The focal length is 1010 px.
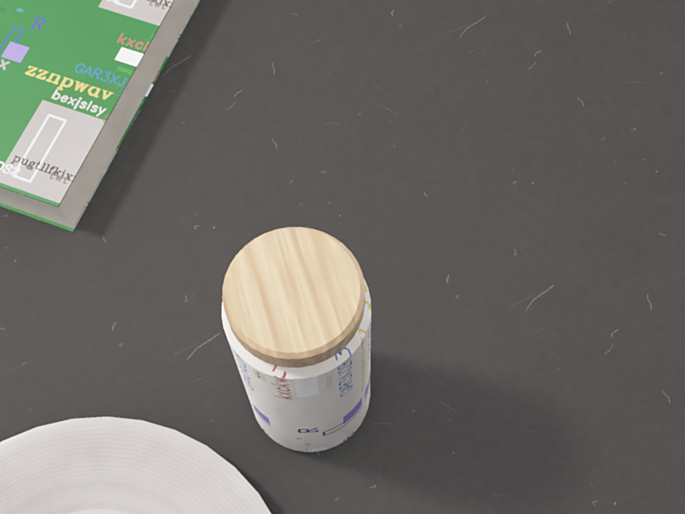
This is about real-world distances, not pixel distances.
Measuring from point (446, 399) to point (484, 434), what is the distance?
28 millimetres

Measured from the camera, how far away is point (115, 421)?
1.748 ft

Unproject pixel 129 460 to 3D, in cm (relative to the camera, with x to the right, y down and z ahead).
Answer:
(-11.1, 10.6, 52.8)

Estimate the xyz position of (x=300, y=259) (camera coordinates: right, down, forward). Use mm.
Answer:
(-18, 1, 422)

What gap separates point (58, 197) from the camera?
0.570m

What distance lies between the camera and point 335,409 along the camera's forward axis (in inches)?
18.70

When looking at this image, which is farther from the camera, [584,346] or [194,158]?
[194,158]

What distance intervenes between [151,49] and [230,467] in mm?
264

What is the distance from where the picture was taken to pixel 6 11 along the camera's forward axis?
0.625 metres

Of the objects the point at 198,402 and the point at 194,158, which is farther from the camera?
the point at 194,158

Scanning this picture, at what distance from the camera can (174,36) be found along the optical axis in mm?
650

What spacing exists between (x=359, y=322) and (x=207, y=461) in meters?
0.153

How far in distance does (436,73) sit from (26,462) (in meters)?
0.335

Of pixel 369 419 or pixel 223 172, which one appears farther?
pixel 223 172

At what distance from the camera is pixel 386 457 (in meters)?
0.538

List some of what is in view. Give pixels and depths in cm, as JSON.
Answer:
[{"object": "jar", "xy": [300, 335], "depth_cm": 40.8}]

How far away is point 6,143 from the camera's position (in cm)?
58.6

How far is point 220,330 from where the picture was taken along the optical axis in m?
0.570
